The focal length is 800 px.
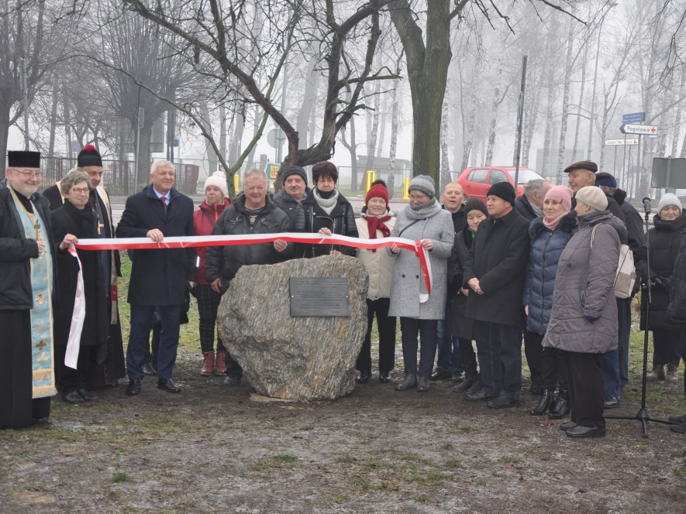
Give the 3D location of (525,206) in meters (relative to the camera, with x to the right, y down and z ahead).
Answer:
(1.77, -0.49, 7.79)

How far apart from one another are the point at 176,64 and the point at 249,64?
59.7 ft

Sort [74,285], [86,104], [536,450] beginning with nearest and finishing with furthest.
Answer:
[536,450] → [74,285] → [86,104]

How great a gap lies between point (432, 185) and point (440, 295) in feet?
3.36

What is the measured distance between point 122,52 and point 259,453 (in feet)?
87.8

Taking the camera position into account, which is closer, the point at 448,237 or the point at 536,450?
the point at 536,450

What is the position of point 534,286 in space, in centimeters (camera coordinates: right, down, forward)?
(158, 24, 664)

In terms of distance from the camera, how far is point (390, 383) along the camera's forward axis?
7883 mm

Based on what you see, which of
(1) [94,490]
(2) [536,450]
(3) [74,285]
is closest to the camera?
(1) [94,490]

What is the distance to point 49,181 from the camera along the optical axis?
105 feet

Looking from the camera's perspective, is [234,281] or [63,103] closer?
[234,281]

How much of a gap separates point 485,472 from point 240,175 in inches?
1550

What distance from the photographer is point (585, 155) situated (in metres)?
73.9

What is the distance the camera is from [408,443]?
570 centimetres

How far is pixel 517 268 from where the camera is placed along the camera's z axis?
6.72 meters

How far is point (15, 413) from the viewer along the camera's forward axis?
228 inches

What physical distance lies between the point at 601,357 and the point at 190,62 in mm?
7340

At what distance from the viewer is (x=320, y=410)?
6742 mm

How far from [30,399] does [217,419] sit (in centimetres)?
140

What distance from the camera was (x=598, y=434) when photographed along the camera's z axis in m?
5.95

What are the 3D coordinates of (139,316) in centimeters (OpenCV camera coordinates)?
(-181, 53, 717)

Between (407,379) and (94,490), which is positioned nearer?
(94,490)

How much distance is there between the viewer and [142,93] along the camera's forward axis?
29516 millimetres
